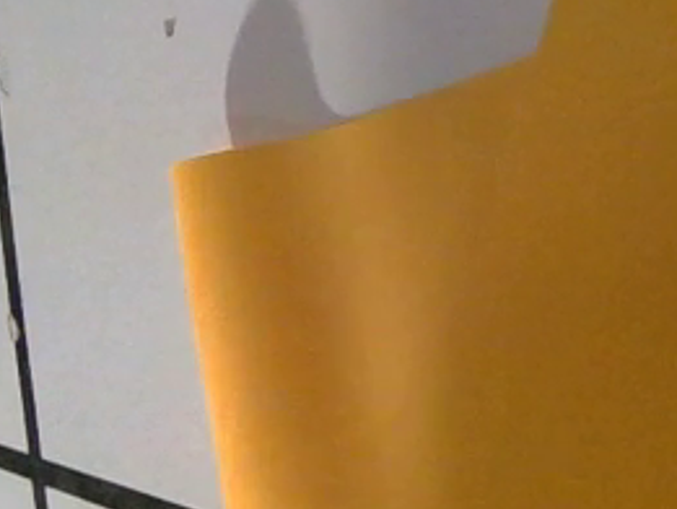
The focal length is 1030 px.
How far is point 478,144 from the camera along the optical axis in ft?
0.26

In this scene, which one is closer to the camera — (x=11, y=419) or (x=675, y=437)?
(x=675, y=437)

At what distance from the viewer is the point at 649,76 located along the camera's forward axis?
0.217 feet

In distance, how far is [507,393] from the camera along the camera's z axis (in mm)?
76

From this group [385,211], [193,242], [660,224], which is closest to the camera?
[660,224]

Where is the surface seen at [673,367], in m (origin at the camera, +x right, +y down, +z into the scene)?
(0.023, 0.008, 0.068)

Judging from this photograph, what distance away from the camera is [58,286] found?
139 millimetres

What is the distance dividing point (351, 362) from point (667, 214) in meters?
0.04

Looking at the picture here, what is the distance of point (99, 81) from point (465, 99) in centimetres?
5.9

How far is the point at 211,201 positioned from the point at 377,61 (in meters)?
0.02

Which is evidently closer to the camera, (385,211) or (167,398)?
(385,211)

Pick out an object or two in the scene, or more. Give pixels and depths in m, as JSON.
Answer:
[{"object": "paper", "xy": [621, 331], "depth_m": 0.070}]

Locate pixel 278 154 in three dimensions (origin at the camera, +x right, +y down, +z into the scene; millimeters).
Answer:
(-5, -9, 97)

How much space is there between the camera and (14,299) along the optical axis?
0.487 ft

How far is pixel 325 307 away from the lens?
0.308 ft

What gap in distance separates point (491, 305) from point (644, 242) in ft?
0.04

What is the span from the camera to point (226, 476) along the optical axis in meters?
0.11

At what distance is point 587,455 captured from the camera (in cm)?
7.3
